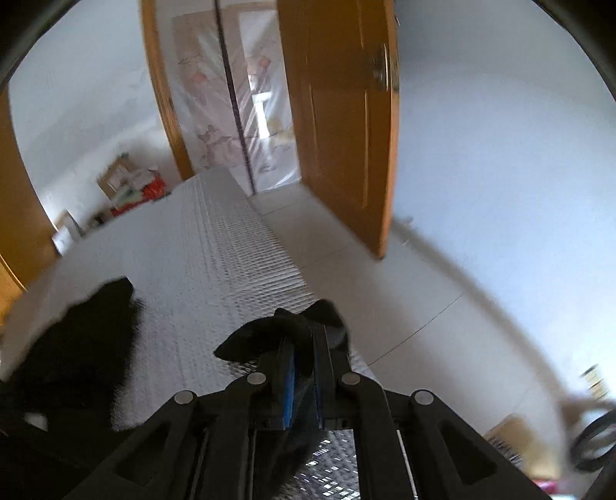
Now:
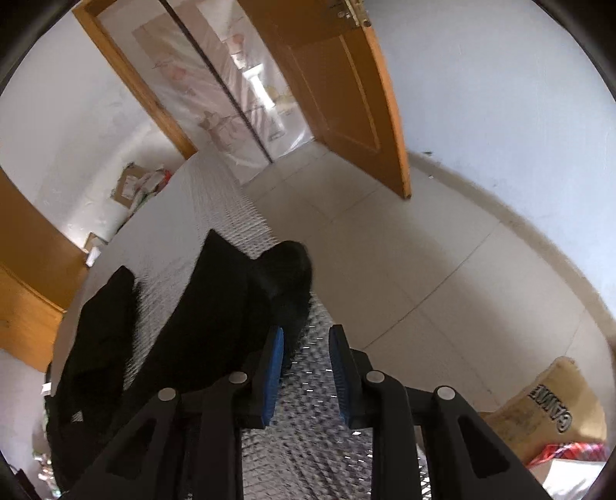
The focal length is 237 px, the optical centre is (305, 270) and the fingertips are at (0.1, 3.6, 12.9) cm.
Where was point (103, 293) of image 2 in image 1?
[100, 300]
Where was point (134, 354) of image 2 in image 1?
[131, 380]
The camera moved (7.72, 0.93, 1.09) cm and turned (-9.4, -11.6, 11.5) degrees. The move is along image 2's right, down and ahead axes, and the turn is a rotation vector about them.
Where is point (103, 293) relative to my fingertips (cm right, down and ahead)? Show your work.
In image 1: (100, 300)
Lens distortion: too large to triangulate
Estimated depth: about 20.3 cm
Right of the camera: about -24.0 cm
Down from the camera: about 2.8 cm
From the fingertips = (right, down, depth) - fingertips = (-24.0, 2.8, 20.3) - (0.1, 3.6, 12.9) = (-24.1, -0.8, 7.4) cm
Is that point where the fingertips would close? no
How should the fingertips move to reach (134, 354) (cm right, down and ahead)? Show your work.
In image 1: (131, 380)
Lens distortion: too large to triangulate
Estimated depth: about 18.5 cm
Right of the camera: about -17.6 cm
Down from the camera: about 8.7 cm
From the fingertips = (right, down, depth) - fingertips = (-17.6, 8.7, 18.5) - (0.1, 3.6, 12.9) = (-17.7, 5.1, 5.6) cm
Is that point where the fingertips would close? no
